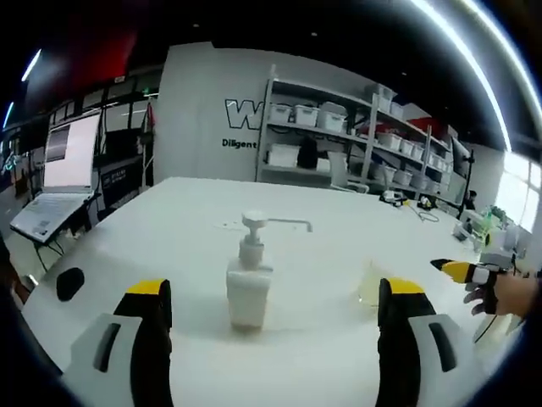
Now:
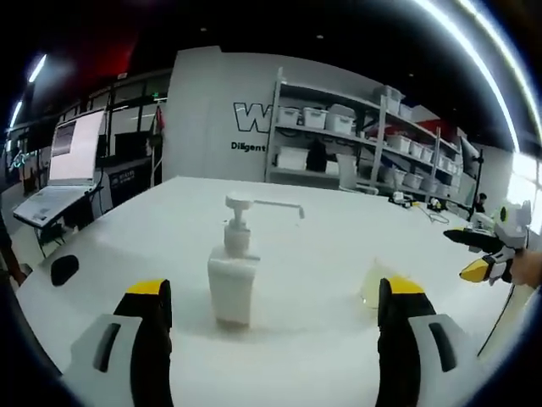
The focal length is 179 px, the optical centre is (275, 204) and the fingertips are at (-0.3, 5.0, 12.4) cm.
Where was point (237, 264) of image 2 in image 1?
[252, 275]
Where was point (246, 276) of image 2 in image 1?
[261, 286]
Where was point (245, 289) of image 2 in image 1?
[260, 298]
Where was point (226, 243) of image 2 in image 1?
[241, 256]
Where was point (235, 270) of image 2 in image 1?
[251, 281]
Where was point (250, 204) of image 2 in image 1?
[265, 223]
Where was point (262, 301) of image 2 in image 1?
[271, 305]
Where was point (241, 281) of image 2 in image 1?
[257, 290]
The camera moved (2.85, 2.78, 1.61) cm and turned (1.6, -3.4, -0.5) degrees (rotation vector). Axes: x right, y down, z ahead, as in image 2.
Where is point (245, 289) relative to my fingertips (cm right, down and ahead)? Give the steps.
Match in image 1: (260, 298)
Lens distortion: small
Corrected for the turn = (260, 298) rotated by (-1.6, 3.4, 0.5) degrees = (270, 304)
Shift in x = 270 - 245 = 25 px
Pixels from centre = 270 - 275 = -5 px
Depth = (focal length · move right - pixels from centre · move ahead) / shift = (179 · 2.85 - (-5) · 1.61) / 25 = (510.15 - (-8.05)) / 25 = 518.2 / 25 = 20.7 cm
Right of the camera ≈ -3.8 cm
Down from the camera ≈ 10.8 cm
Offset = (right, down, depth) - fingertips = (-3.8, 10.8, 20.7) - (-0.3, 5.0, 12.4) = (-3.5, 5.8, 8.3) cm
Between the fingers? no
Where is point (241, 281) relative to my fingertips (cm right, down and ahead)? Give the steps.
Match in image 1: (257, 290)
Lens distortion: small
Corrected for the turn = (257, 290) rotated by (-1.6, 3.4, 0.5) degrees = (267, 296)
Shift in x = 267 - 241 = 26 px
Pixels from centre = 267 - 275 = -8 px
Depth = (focal length · move right - pixels from centre · move ahead) / shift = (179 · 2.85 - (-8) · 1.61) / 26 = (510.15 - (-12.88)) / 26 = 523.03 / 26 = 20.1 cm
Right of the camera ≈ -4.0 cm
Down from the camera ≈ 9.3 cm
Offset = (right, down, depth) - fingertips = (-4.0, 9.3, 20.1) - (-0.3, 5.0, 12.4) = (-3.7, 4.3, 7.7) cm
Between the fingers? no
